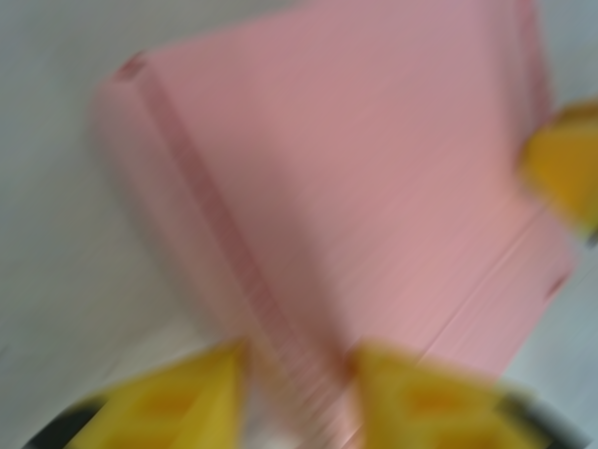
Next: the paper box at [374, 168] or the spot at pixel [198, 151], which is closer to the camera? The spot at pixel [198, 151]
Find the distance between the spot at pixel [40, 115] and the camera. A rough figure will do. 3 inches
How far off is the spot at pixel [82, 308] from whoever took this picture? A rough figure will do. 4 inches
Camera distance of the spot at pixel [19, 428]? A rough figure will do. 3 inches
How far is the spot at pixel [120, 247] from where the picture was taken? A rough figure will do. 4 inches
